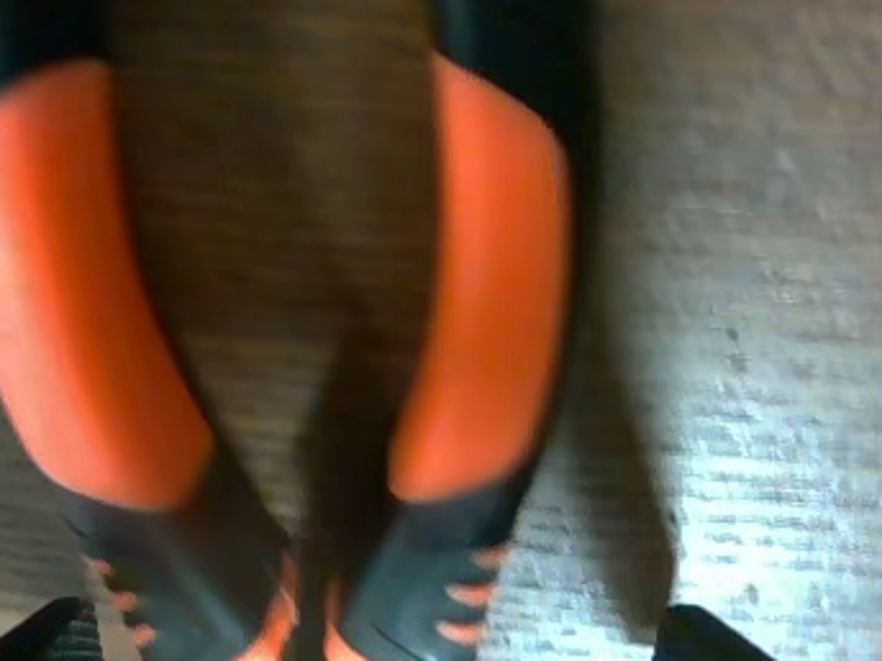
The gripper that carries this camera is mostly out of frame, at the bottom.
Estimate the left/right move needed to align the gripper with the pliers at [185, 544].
0.017 meters left
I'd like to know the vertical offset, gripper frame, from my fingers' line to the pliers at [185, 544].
0.021 meters up
